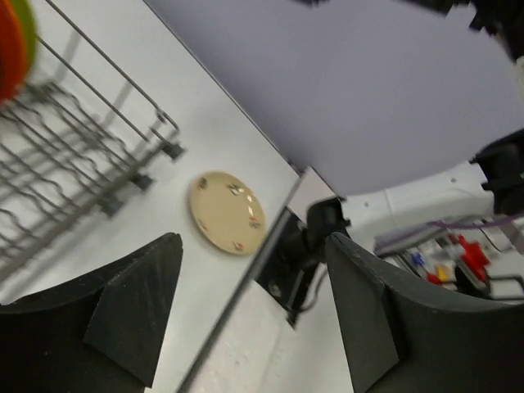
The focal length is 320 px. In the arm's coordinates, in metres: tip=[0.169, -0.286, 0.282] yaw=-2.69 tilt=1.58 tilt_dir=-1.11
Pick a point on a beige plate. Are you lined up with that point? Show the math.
Beige plate: pixel (227, 212)
Spot straight below the gripper: (77, 354)
Offset right in the picture ≈ 0.152 m
Offset up in the picture ≈ 0.249 m
Picture right, in the arm's axes = (cos(yaw), sin(yaw)) = (cos(-2.69), sin(-2.69)) = (-0.900, -0.436)
Picture up, in the arm's axes = (-sin(yaw), cos(yaw)) = (0.436, -0.900)
Move = offset right · picture right + offset up · picture up = 0.152 · (-0.900, -0.436) + 0.249 · (0.436, -0.900) = (-0.028, -0.290) m
Target = tip + move = (0.169, -0.286) + (-0.028, -0.290) = (0.141, -0.576) m
Length of the move = √((-0.028)² + (-0.290)²) = 0.291 m
Lined up (within 0.02 m)? 0.291 ≥ 0.02, so no
